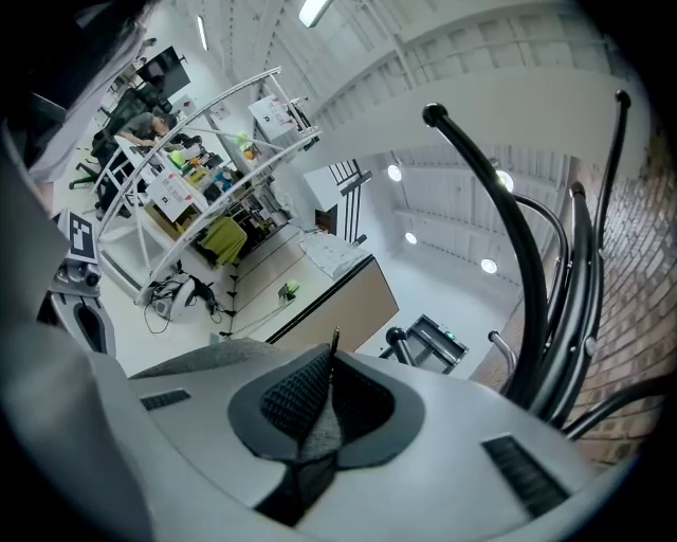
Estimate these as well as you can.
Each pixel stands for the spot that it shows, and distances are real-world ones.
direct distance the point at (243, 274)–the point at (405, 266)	4.98 m
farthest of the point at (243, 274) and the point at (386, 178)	the point at (386, 178)
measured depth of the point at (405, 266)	5.42 m
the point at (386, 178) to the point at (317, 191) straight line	2.71 m
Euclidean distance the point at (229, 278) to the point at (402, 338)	3.06 m
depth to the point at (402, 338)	0.14 m
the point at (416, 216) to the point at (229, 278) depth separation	2.21 m
